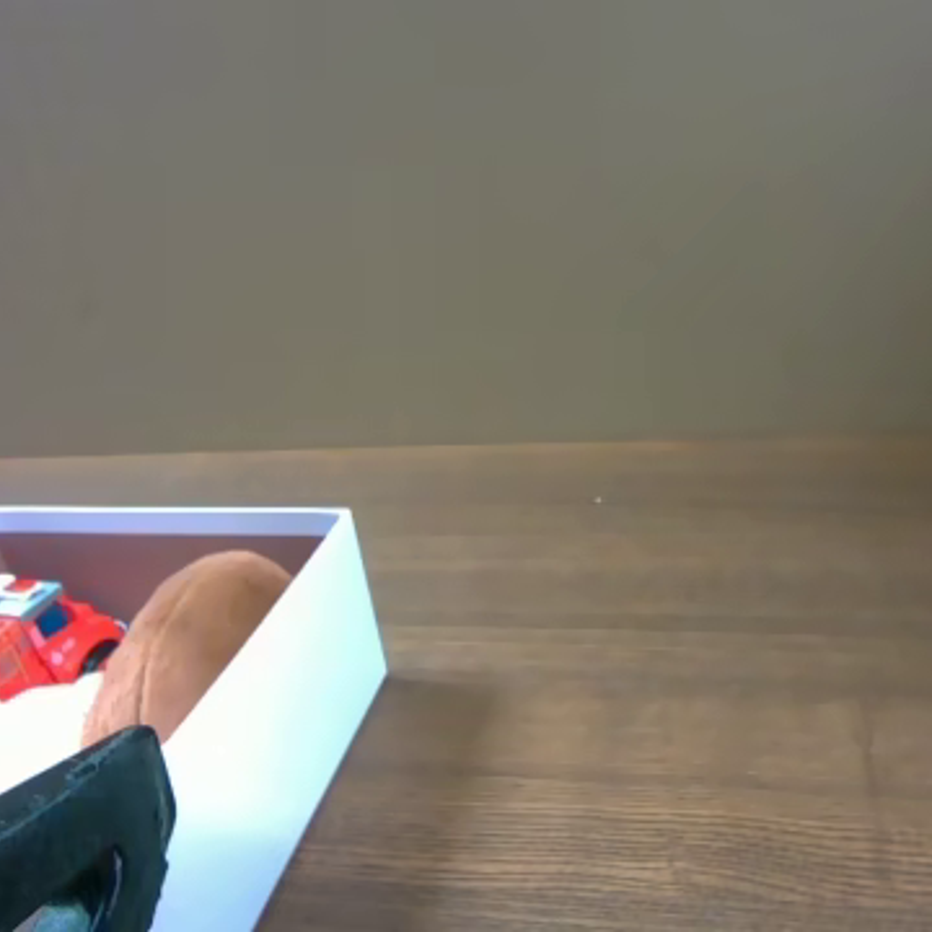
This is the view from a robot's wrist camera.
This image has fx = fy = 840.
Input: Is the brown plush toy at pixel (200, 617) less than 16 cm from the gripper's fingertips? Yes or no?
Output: no
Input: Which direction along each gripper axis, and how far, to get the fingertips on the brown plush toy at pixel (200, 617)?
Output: 14.7 cm to the left, 11.0 cm down, 18.6 cm forward
